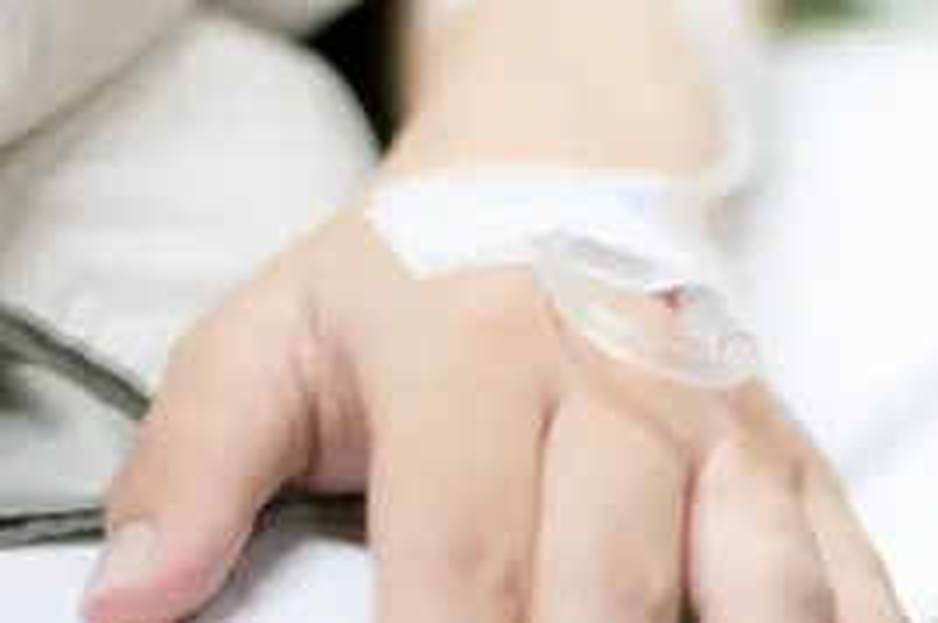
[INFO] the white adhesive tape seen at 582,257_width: 1 in.
